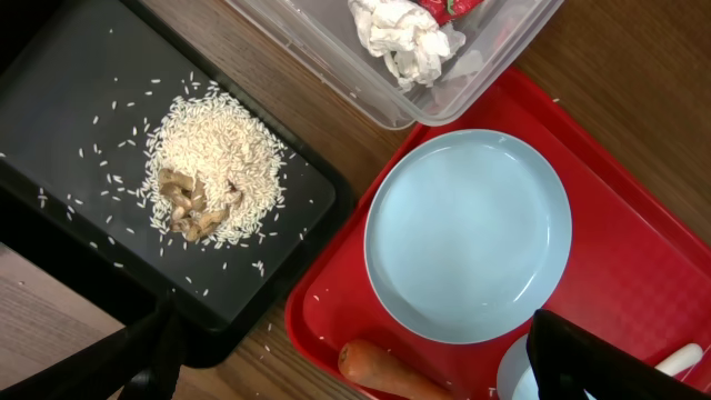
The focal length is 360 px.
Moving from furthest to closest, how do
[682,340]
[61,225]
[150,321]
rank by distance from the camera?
[682,340]
[61,225]
[150,321]

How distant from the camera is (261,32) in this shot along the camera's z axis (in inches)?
11.21

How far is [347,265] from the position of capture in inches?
12.39

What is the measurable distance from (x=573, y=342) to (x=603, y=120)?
1.095 feet

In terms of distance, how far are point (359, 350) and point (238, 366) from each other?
0.11 metres

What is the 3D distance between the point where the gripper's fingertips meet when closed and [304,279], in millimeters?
212

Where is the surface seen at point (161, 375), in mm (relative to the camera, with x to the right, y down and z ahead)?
(-47, 42, 86)

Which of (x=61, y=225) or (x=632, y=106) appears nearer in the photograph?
(x=61, y=225)

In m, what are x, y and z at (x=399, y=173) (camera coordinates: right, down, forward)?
(0.037, -0.023, 0.305)

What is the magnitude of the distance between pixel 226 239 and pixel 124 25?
0.18 meters

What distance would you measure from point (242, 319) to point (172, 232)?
0.306 ft

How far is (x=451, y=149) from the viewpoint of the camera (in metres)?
0.31

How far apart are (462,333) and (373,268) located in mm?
104

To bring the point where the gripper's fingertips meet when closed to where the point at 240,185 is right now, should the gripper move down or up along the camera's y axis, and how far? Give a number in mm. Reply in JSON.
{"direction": "up", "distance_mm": 46}

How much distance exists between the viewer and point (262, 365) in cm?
31.9

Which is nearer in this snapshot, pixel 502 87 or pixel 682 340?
pixel 502 87

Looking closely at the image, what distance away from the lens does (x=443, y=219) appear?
319 mm

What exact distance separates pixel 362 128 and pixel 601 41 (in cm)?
23.4

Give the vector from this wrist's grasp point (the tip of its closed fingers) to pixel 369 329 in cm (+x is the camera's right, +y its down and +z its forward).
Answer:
(1.3, 8.2, 23.0)

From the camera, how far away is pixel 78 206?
0.28 m

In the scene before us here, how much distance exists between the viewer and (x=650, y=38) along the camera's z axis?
329 mm

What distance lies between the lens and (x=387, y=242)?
314mm

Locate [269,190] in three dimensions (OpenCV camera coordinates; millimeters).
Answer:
(-71, -9, 296)

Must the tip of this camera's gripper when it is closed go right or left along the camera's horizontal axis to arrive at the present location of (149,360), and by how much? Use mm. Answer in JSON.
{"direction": "left", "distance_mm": 46}

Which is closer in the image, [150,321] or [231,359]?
[150,321]

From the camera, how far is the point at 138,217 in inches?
11.37

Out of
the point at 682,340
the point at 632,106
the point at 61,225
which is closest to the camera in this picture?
the point at 61,225
